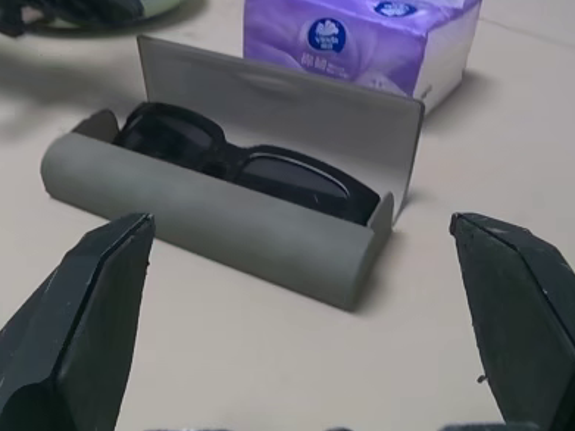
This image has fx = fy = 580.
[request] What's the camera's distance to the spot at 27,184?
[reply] 10.7 in
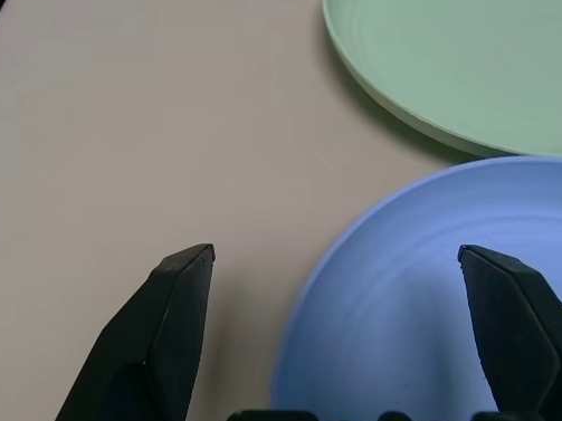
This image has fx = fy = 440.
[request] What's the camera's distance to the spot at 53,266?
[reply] 7.1 in
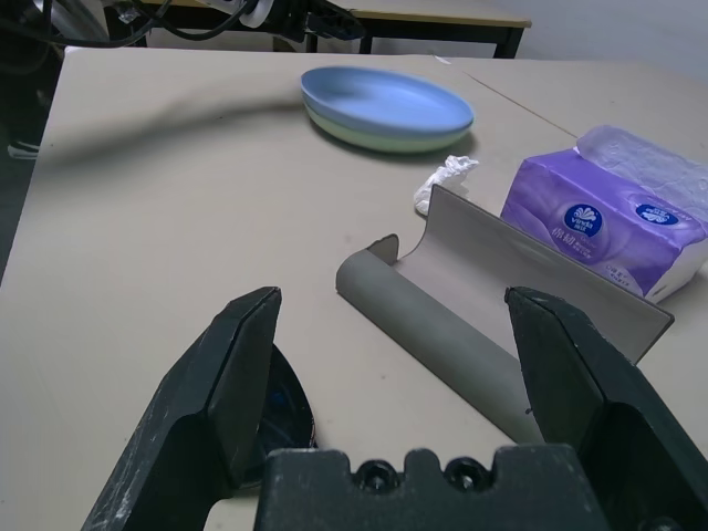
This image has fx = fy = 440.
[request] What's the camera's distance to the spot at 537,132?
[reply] 22.0 in
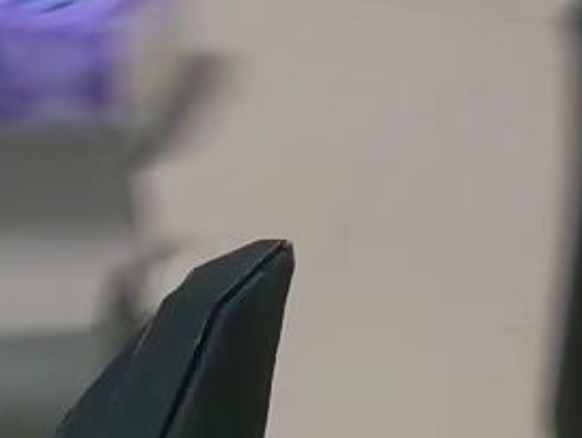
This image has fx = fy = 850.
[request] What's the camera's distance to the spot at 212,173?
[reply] 13.5 in
